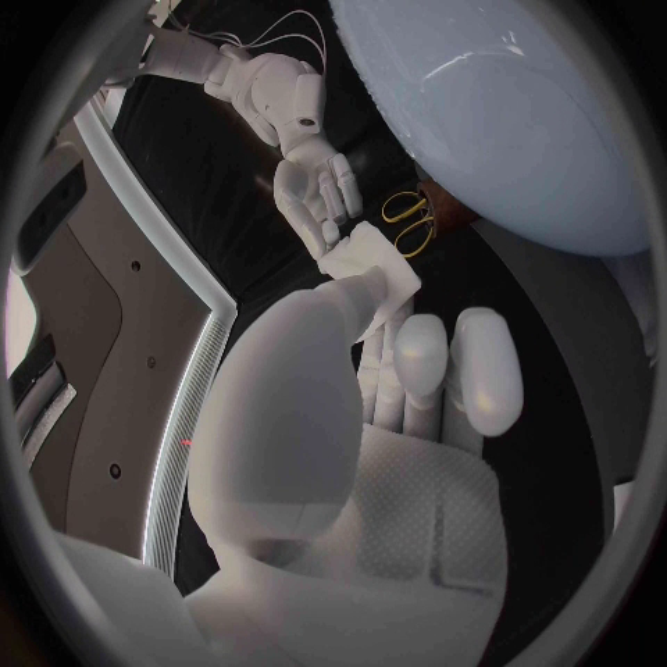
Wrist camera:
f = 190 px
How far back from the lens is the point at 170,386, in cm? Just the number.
99.4

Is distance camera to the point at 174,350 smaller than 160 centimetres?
Yes.

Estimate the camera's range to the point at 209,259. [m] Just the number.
1.320

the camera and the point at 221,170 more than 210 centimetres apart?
No.

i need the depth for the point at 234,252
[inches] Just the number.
50.8

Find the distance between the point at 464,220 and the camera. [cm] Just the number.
25.5

